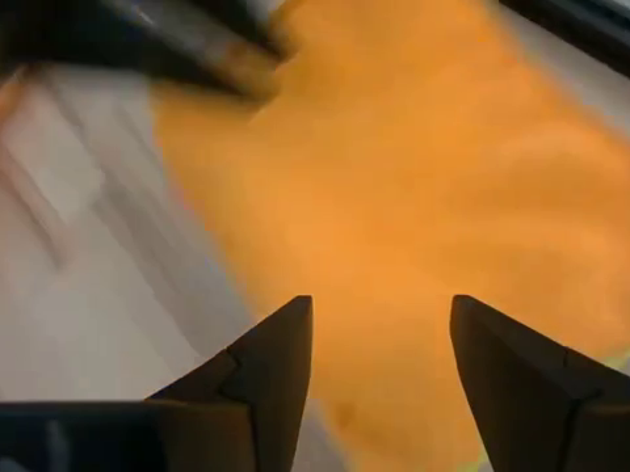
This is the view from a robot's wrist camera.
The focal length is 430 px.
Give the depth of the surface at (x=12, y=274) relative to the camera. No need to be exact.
12 inches
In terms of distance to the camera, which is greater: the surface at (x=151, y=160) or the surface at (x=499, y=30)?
the surface at (x=151, y=160)
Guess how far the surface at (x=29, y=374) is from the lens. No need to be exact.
11 inches
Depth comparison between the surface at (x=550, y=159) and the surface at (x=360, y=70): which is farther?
the surface at (x=360, y=70)
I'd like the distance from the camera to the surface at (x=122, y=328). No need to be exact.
11 inches
